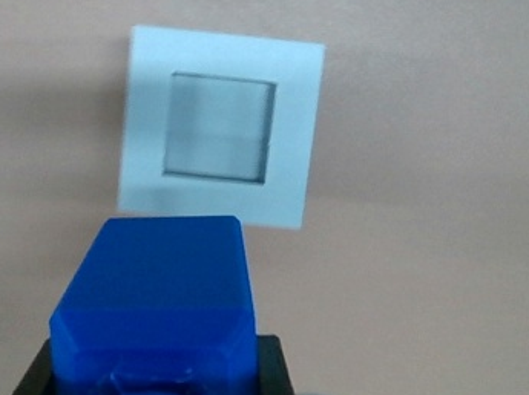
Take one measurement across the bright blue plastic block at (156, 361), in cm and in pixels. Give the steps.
Actual size ≈ 4.5 cm
Edges: (53, 366), (256, 357)
Size in the image = √((256 - 53)² + (366 - 357)²) = 203 px
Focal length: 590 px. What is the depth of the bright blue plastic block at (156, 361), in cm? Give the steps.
Depth = focal length × actual size / size in the image = 590 × 4.5 / 203 = 13.1 cm
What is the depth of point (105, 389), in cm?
13.1
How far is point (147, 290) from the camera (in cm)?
14.7
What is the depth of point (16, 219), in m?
0.364
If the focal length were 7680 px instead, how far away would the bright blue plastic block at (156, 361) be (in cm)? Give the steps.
Depth = focal length × actual size / size in the image = 7680 × 4.5 / 203 = 170.2 cm
